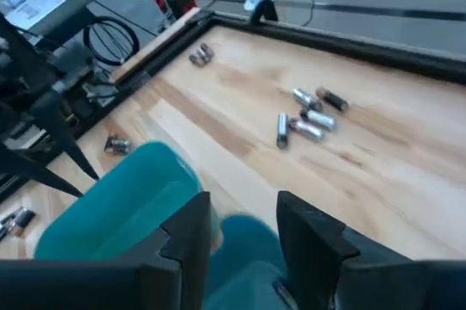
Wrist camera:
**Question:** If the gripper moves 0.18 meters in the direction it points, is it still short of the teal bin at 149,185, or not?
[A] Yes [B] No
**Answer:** A

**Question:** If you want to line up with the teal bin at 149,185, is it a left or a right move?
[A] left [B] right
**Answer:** A

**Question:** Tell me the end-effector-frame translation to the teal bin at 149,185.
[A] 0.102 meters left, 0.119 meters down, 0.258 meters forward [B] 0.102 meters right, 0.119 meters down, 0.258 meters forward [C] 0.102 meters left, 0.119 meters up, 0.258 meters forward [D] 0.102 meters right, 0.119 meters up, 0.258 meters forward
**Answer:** A

